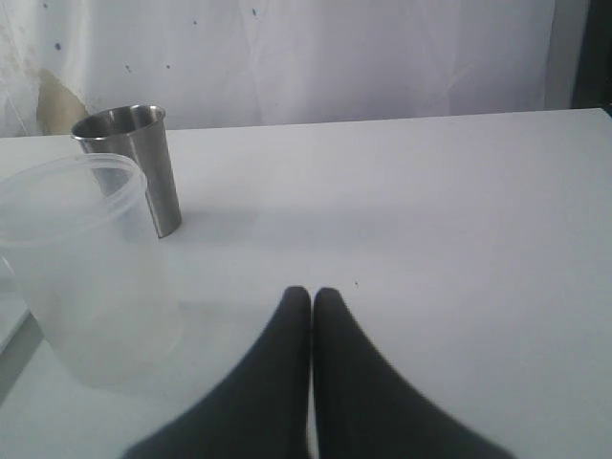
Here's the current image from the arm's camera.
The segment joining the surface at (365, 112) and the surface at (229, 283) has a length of 0.437m.
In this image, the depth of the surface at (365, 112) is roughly 0.745m.
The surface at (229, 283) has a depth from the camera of 0.401m.
